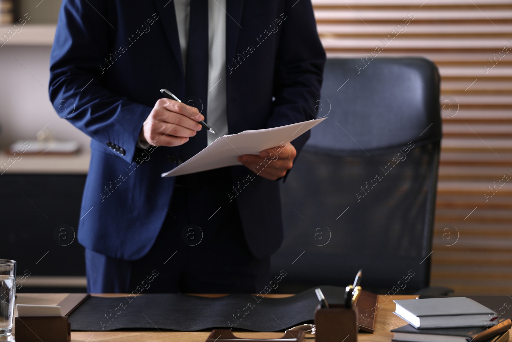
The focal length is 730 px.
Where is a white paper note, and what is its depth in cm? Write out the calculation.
Pixel: (240, 146)
Edges: (162, 174), (326, 117)
Span in pixels = √((326 - 162)² + (174 - 117)²) = 174 px
Real span ≈ 29.9 cm
Depth = focal length × real span / span in pixels = 730 × 29.9 / 174 = 125.4 cm
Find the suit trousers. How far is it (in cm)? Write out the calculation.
Pixel: (189, 247)
Edges: (88, 289), (263, 217)
Span in pixels = √((263 - 88)² + (289 - 217)²) = 189 px
Real span ≈ 37.2 cm
Depth = focal length × real span / span in pixels = 730 × 37.2 / 189 = 143.7 cm
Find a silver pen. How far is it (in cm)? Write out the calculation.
Pixel: (176, 99)
Edges: (161, 88), (214, 133)
Span in pixels = √((214 - 161)² + (133 - 88)²) = 70 px
Real span ≈ 12.3 cm
Depth = focal length × real span / span in pixels = 730 × 12.3 / 70 = 128.3 cm
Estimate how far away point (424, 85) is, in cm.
170.1
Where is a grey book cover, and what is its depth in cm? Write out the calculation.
Pixel: (443, 307)
Edges: (393, 301), (493, 311)
Span in pixels = √((493 - 393)² + (311 - 301)²) = 100 px
Real span ≈ 15.9 cm
Depth = focal length × real span / span in pixels = 730 × 15.9 / 100 = 116.1 cm
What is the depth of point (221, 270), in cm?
144.6
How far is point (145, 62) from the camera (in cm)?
141.7
